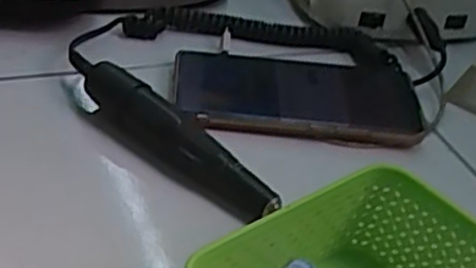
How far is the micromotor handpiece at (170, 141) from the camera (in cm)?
40.6
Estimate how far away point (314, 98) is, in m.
0.456
